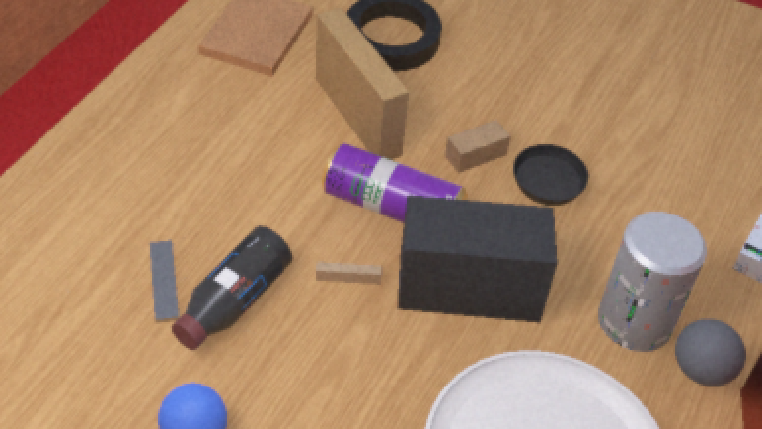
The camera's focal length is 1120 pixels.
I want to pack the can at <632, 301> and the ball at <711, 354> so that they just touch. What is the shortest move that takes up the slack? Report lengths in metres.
0.007 metres

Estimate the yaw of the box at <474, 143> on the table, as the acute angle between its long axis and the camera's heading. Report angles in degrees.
57°

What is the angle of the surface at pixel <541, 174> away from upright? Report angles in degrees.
90°

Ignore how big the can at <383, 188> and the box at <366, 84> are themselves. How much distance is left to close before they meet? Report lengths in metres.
0.018 metres

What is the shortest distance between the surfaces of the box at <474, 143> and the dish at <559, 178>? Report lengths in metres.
0.014 metres

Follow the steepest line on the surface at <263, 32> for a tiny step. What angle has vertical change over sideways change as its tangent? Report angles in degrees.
0°

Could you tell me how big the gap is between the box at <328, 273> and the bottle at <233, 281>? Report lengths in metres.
0.022 metres

